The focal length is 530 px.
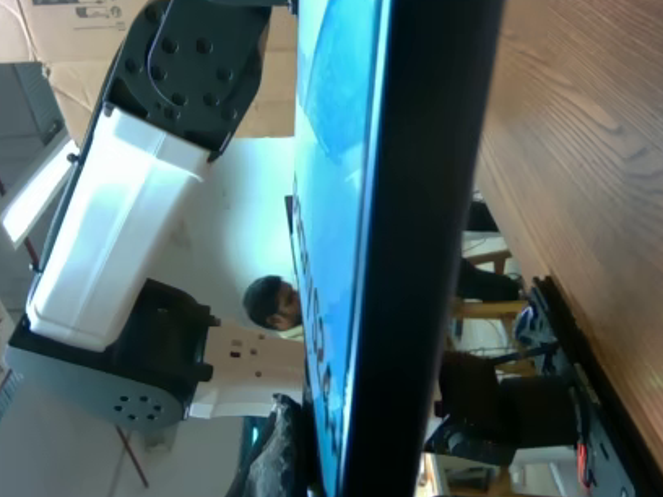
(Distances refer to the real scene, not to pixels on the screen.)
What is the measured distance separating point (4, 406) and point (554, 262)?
301.3 cm

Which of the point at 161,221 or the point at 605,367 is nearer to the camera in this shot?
the point at 161,221

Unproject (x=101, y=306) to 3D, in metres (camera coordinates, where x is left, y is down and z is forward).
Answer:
(0.141, 0.035, 0.324)

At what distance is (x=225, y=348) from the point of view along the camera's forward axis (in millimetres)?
399

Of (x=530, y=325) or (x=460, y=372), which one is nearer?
(x=460, y=372)

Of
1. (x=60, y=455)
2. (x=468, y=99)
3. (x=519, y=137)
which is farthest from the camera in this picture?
(x=60, y=455)

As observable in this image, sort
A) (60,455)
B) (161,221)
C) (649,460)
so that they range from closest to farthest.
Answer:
(161,221) < (649,460) < (60,455)

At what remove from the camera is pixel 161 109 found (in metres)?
0.235

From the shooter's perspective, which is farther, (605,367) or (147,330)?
(605,367)

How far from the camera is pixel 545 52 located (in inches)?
21.37

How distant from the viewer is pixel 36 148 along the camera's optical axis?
369.3 cm

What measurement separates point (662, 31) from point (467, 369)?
29.5 centimetres

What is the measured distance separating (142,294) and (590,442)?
383 millimetres

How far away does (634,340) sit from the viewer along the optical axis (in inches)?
16.13

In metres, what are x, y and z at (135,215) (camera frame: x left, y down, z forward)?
(0.104, -0.018, 0.280)

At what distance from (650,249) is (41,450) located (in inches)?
165.60

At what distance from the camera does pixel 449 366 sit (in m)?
0.458

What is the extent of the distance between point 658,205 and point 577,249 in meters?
0.134

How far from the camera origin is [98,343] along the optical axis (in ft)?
1.124

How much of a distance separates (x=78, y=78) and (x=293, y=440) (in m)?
0.888

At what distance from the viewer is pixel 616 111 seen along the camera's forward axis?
41.5 centimetres

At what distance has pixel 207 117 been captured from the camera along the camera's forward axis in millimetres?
237

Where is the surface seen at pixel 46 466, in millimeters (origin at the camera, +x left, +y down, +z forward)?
(1975, 1514, 3666)
